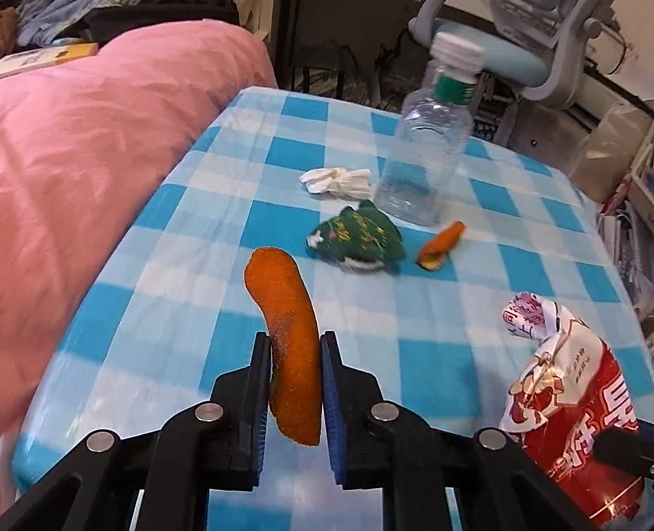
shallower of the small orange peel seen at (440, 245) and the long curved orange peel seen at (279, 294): the long curved orange peel
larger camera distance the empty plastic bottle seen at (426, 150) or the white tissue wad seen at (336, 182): the white tissue wad
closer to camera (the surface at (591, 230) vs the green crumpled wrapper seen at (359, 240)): the green crumpled wrapper seen at (359, 240)
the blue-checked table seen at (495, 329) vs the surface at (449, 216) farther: the surface at (449, 216)
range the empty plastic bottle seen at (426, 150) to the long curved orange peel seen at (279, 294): 19 cm
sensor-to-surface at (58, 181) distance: 21 cm
